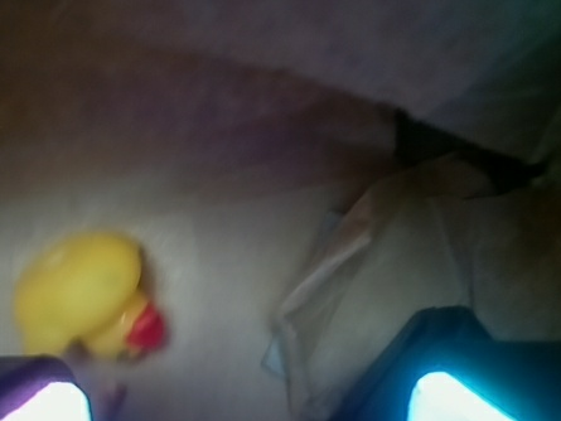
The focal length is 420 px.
### At which pixel can you see the yellow duck, and how far away, in millimeters? It may not be in the frame, in which case answer "null".
(82, 295), 91 millimetres

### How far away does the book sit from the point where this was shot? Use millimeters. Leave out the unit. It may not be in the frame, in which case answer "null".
null

### Tell me the distance from the camera to the surface at (388, 148). Use millimeters. Leave out the unit.
124

### What's the z-distance of the surface at (431, 170) from the camera? Use millimeters. Leave out the unit.
118

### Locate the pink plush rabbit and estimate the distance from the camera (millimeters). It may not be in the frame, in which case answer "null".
null

